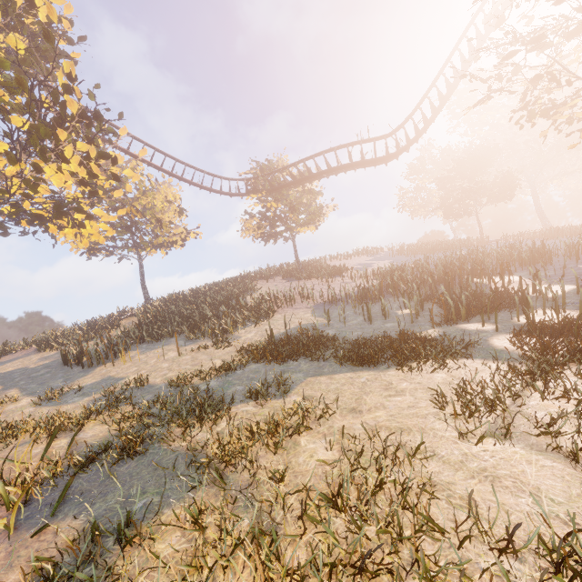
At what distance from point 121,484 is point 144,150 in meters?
17.5

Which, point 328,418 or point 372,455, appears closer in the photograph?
point 372,455

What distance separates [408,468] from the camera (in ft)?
13.1

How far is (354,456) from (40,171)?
14.4 metres

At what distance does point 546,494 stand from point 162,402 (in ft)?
25.3

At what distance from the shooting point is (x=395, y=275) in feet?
58.2

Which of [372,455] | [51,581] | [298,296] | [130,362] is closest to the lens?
[51,581]

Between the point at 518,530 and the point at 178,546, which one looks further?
the point at 178,546

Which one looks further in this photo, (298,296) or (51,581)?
(298,296)

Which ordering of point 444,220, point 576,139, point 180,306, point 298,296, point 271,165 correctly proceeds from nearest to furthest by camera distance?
1. point 298,296
2. point 180,306
3. point 271,165
4. point 576,139
5. point 444,220

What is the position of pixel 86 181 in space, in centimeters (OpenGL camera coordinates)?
(-868, 466, -1238)

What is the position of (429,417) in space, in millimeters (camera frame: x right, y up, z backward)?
(2413, -2207, -5062)

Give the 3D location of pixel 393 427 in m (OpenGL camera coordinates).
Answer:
(1.75, -2.34, -4.98)

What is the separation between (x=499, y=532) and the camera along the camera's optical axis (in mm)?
2891

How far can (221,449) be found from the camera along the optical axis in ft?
16.5

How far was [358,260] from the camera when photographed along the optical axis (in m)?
38.2

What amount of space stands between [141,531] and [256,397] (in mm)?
3615

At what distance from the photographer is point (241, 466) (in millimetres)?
4688

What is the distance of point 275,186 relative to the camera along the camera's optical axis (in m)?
26.2

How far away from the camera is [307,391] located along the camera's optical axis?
7055 mm

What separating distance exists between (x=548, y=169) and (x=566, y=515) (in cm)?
7033

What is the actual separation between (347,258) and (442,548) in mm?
38623

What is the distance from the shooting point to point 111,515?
4.11m
